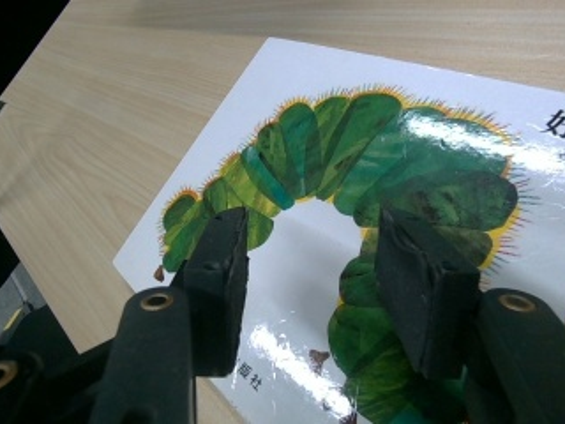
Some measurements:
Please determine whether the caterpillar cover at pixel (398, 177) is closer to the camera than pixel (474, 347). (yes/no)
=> No
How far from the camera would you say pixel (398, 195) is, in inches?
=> 4.7
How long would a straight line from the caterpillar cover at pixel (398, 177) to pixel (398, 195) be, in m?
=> 0.006
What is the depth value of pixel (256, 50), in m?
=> 0.206
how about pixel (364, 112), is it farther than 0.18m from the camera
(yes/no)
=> No
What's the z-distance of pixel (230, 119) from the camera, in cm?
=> 17.6
